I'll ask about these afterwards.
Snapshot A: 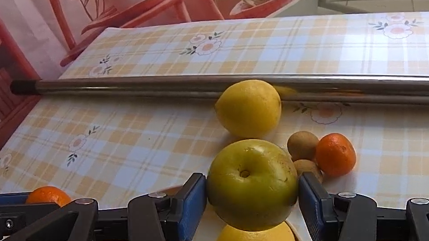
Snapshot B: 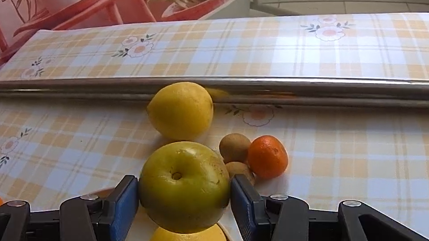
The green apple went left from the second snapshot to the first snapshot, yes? No.
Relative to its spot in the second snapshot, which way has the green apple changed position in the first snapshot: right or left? Right.
